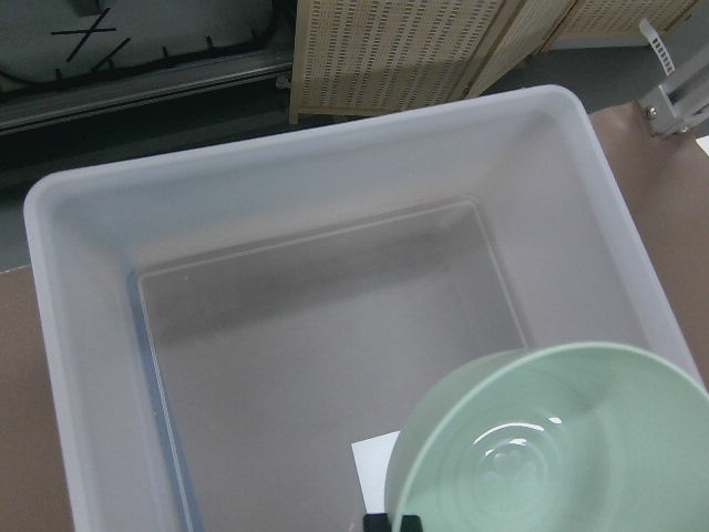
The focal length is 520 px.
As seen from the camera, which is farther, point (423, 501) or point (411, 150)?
point (411, 150)

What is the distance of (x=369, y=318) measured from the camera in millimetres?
302

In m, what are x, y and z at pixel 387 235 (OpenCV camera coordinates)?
(0.020, -0.021, 0.318)

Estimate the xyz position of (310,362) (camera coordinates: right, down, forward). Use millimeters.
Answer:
(-25, 53, 290)

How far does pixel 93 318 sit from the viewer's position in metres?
0.22

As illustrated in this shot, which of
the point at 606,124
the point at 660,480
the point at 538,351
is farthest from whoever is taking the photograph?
the point at 606,124

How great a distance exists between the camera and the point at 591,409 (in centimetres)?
21.1

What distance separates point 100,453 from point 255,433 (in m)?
0.10

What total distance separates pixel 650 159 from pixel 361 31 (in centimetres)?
76.0

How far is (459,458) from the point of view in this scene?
21.3cm

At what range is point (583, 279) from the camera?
26.4 centimetres

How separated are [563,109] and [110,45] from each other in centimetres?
116.5

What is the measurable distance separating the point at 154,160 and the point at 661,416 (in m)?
0.22

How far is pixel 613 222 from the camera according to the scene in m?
0.23

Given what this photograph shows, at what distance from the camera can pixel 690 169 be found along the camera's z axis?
37.0 cm

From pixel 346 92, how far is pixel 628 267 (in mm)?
1046

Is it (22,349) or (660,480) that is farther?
(22,349)

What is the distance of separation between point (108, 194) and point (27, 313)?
0.11m

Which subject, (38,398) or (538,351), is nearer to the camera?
(538,351)

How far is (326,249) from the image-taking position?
0.31m

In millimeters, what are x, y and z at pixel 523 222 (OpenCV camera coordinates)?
(98, -27, 300)

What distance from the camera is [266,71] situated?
1178 millimetres

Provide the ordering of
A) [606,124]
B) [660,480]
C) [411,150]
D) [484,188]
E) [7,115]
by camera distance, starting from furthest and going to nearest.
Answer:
[7,115]
[606,124]
[484,188]
[411,150]
[660,480]
